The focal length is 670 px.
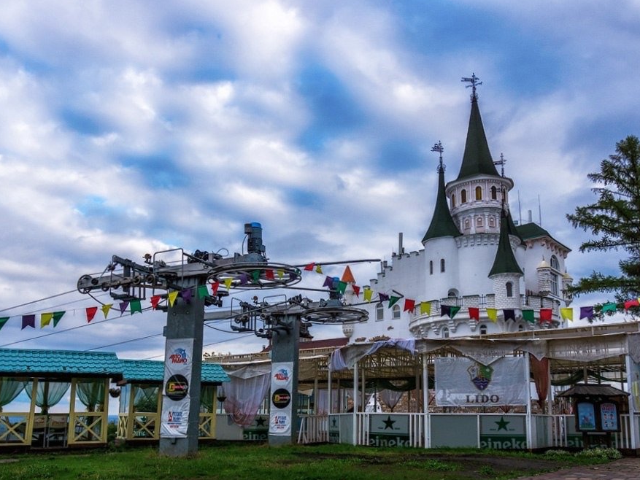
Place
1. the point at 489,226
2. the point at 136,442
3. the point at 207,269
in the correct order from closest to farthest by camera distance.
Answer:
the point at 207,269 → the point at 136,442 → the point at 489,226

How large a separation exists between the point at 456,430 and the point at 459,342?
2.80m

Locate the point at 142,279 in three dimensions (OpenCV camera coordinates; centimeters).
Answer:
(-506, 114, 1917)

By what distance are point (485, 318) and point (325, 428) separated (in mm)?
22725

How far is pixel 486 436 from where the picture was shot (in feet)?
68.7

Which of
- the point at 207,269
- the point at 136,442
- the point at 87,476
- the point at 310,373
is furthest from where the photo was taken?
the point at 310,373

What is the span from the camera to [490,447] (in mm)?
20759

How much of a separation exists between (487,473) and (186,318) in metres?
9.61

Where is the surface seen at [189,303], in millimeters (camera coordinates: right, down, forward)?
(-3789, 1855, 19465)

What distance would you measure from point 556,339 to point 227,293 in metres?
10.7

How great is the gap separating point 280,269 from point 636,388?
37.7 ft

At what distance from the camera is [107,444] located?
22.8 m

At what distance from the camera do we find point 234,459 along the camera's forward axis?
17228 mm

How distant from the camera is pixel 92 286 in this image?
764 inches

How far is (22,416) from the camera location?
21171mm

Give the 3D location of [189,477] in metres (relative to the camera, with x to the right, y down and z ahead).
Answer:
(-2.68, 4.89, 13.78)

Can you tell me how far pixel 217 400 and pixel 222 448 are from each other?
710 cm

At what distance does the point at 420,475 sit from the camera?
1350cm

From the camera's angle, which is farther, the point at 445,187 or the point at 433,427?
the point at 445,187

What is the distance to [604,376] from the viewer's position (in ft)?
101

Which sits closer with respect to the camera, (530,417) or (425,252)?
(530,417)

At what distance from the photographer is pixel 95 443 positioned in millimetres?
22400

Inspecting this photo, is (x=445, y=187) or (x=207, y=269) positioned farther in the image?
(x=445, y=187)
